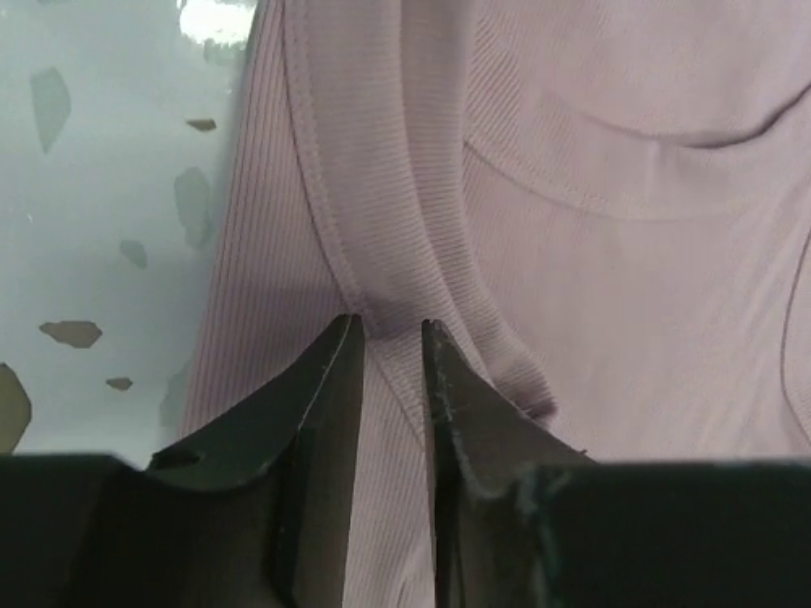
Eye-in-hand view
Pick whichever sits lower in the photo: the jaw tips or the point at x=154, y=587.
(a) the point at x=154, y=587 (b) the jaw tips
(a) the point at x=154, y=587
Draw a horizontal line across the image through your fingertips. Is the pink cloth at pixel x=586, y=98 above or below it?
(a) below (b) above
(b) above
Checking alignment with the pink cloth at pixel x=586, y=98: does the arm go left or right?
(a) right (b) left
(a) right
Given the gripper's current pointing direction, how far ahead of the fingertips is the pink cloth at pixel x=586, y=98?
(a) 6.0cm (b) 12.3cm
(a) 6.0cm
